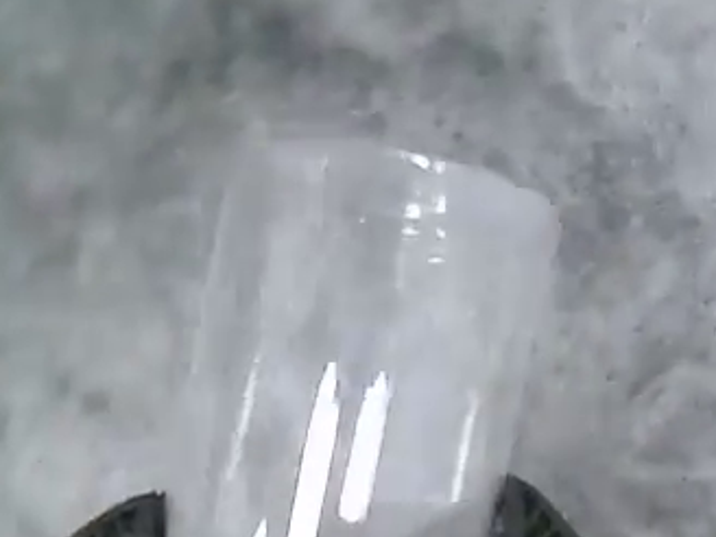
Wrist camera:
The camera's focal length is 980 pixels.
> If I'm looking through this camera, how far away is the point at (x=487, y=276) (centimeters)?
Its depth is about 14.0 cm.
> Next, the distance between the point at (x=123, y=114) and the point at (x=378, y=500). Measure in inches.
About 2.7 in, straight-line.
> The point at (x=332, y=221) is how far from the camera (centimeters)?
Roughly 13.6 cm.
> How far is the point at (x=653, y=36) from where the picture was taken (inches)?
Estimated at 6.5 in.
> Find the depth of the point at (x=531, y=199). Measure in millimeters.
That's 149 mm.
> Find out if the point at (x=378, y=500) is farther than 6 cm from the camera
Yes.
